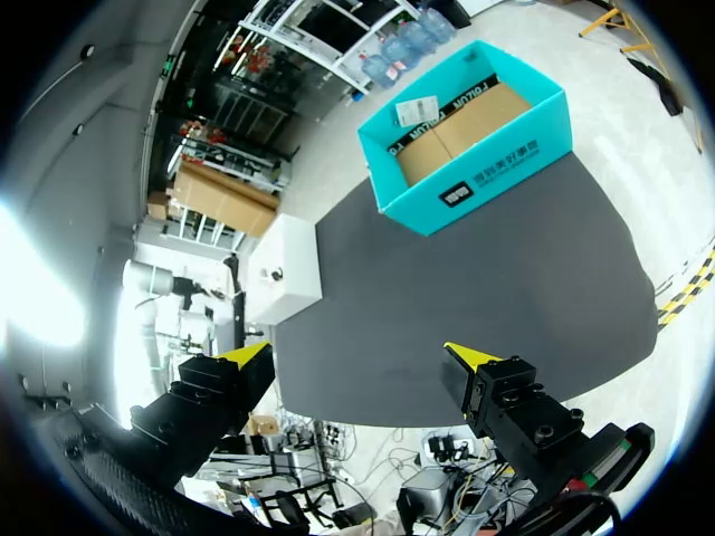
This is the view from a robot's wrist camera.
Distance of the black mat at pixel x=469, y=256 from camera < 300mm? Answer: No
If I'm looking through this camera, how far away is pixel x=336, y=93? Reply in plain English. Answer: Along the camera's viewing axis, pixel x=336, y=93 is 2878mm out.
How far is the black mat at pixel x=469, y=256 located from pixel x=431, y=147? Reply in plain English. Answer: Measured point to point, the black mat at pixel x=469, y=256 and pixel x=431, y=147 are 302mm apart.
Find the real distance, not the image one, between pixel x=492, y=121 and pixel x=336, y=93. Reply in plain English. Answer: The Euclidean distance from pixel x=492, y=121 to pixel x=336, y=93 measures 3380mm.
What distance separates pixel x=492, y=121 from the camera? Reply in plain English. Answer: The distance from the camera to pixel x=492, y=121 comes out to 413mm.
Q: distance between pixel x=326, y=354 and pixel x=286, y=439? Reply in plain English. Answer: Measured in 3D, the distance from pixel x=326, y=354 to pixel x=286, y=439 is 2065mm.
